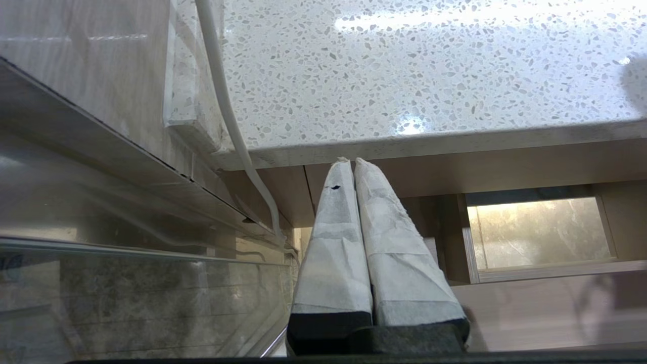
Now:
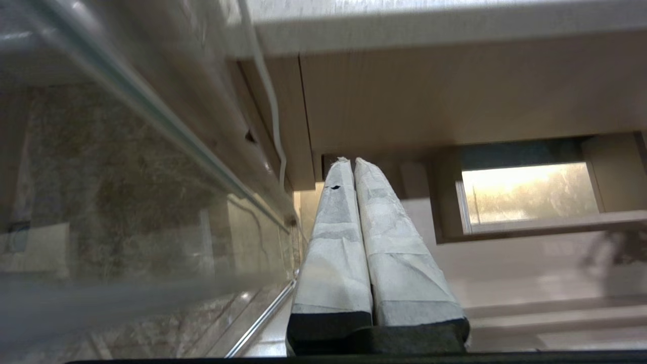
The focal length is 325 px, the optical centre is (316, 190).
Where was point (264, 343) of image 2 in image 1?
out of view
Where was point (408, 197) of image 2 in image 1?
hidden
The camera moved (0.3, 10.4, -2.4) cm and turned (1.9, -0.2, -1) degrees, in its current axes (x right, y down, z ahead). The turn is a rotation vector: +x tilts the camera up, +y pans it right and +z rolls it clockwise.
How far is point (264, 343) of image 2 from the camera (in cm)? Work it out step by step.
In image 1: out of view, so can't triangulate
Depth ~ 77.1 cm
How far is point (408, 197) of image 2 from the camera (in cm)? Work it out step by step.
In image 1: hidden, so can't triangulate
Depth ~ 68.2 cm
